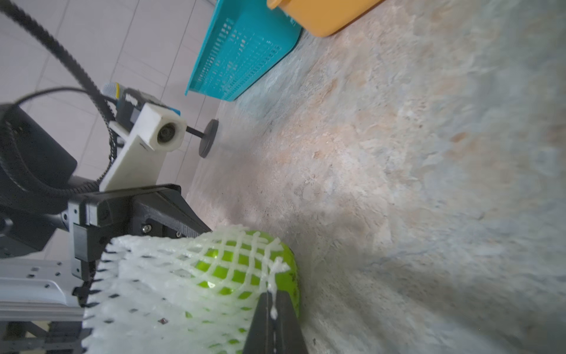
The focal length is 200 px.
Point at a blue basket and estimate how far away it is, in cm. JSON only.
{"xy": [252, 34], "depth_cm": 25.2}
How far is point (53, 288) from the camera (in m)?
0.323
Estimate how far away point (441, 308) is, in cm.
8.2
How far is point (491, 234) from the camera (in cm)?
7.7
